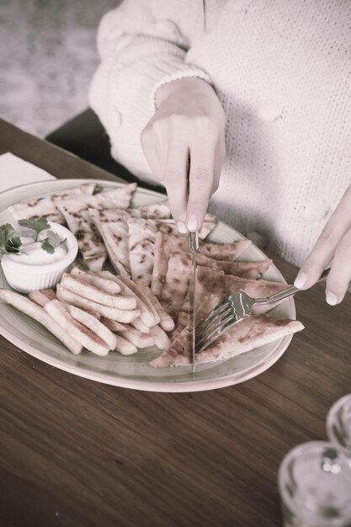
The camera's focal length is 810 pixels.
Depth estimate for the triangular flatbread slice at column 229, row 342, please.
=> 27.7 inches
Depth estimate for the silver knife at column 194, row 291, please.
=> 28.1 inches
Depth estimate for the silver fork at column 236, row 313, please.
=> 27.2 inches
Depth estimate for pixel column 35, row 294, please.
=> 28.1 inches
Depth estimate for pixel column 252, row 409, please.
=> 26.4 inches
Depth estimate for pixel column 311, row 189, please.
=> 34.4 inches
